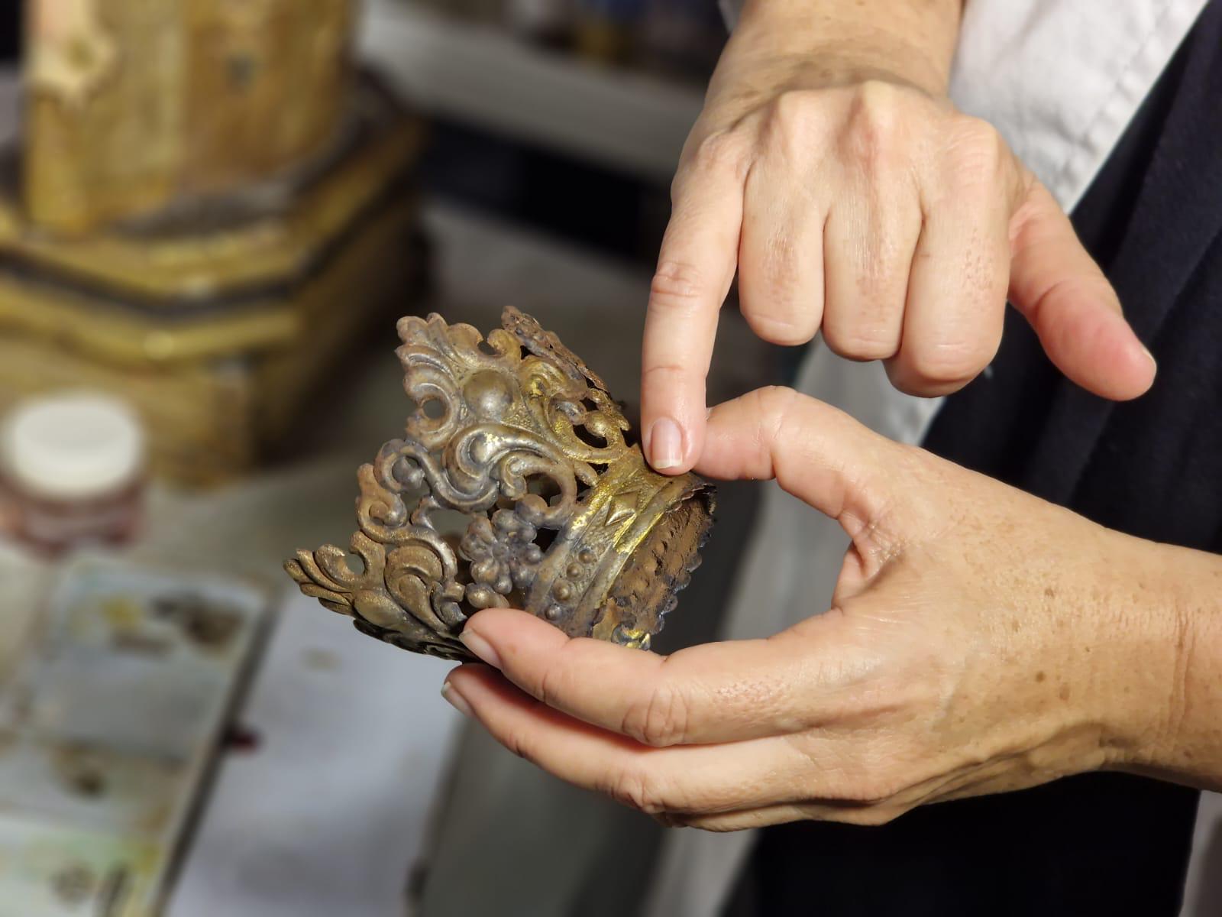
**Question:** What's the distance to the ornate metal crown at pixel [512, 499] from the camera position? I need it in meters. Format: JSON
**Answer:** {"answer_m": 0.456}

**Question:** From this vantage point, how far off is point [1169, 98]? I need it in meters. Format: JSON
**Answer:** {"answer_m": 0.487}

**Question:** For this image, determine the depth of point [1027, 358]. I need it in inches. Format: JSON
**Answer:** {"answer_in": 20.3}

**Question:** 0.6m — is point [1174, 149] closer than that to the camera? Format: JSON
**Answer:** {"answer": true}

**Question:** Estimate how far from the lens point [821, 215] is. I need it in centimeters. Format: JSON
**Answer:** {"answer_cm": 44.8}

